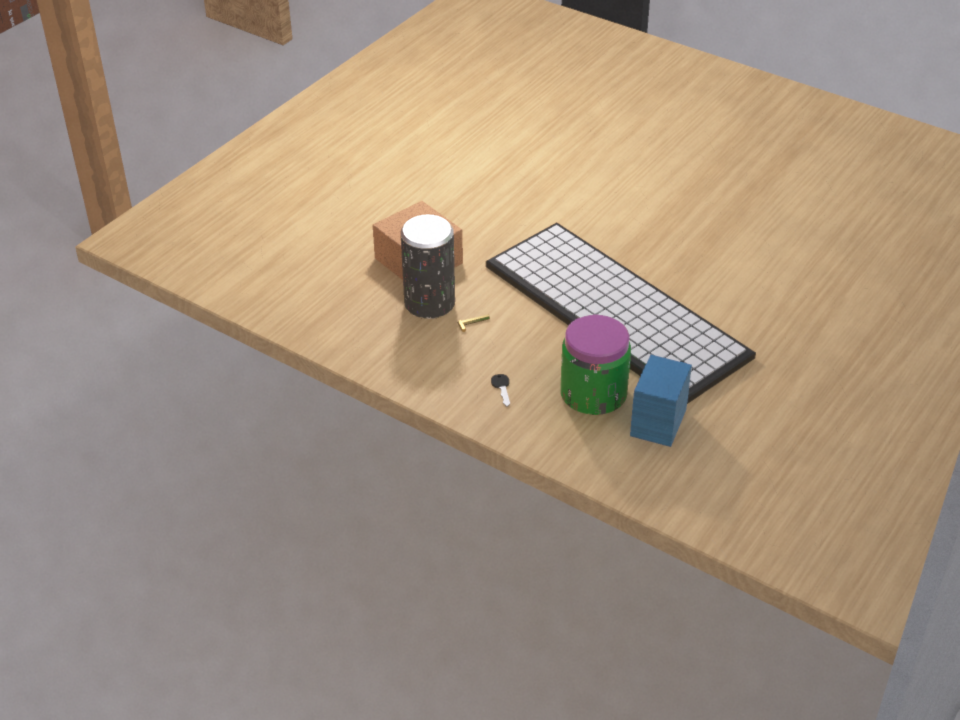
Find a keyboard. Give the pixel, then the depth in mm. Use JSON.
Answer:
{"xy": [623, 296], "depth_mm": 1845}

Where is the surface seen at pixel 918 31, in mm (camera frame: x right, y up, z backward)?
(1213, 909, -3974)

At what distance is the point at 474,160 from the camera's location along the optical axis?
2105mm

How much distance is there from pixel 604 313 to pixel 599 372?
18.2 cm

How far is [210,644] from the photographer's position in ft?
8.036

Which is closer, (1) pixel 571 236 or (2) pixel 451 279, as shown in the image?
(2) pixel 451 279

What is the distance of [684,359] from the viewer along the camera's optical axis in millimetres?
1758

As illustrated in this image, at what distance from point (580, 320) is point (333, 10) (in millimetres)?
2631

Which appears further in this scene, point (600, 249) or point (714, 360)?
point (600, 249)

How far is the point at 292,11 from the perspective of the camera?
4080 mm

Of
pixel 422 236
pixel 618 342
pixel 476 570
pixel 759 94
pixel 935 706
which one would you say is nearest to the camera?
pixel 618 342

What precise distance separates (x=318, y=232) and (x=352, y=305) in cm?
16.7

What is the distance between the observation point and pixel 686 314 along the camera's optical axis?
5.977ft

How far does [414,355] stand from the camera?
5.869ft

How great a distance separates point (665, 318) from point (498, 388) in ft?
0.784

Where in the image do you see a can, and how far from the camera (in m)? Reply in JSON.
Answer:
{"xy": [428, 266], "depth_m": 1.778}

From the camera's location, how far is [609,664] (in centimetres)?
241.4

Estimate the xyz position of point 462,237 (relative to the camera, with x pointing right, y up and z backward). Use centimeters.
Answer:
(-2.3, 16.2, -189.5)

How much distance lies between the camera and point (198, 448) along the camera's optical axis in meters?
2.796
